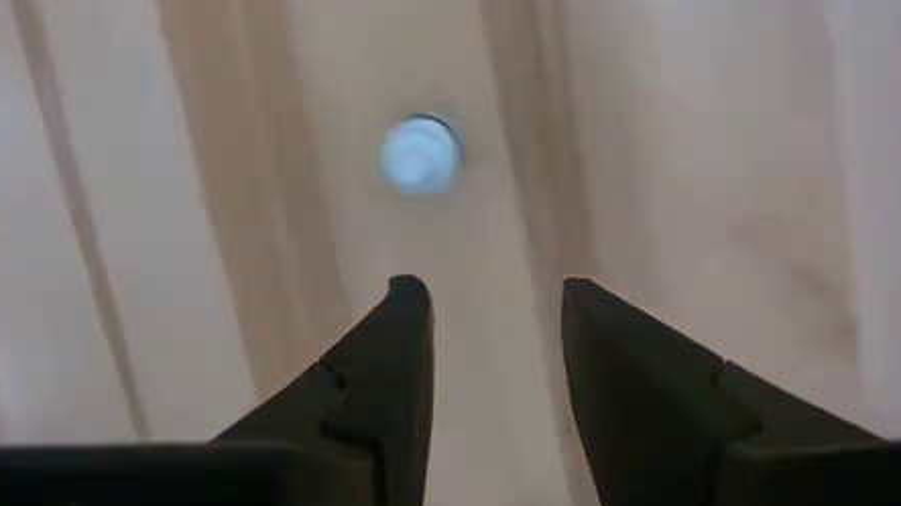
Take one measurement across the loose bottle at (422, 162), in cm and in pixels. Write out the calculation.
Actual size ≈ 2.0 cm
Endpoints: (422, 112), (422, 194)
Size in the image = 194 - 112 = 82 px
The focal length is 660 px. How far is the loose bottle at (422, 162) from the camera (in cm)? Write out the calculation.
Distance from the camera = focal length * actual size / size in the image = 660 * 2.0 / 82 = 16.1 cm
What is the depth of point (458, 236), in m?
0.192
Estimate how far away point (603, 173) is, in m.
0.185
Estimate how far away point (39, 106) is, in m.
0.198
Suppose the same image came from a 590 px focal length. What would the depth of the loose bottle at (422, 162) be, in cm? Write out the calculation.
Distance from the camera = focal length * actual size / size in the image = 590 * 2.0 / 82 = 14.4 cm
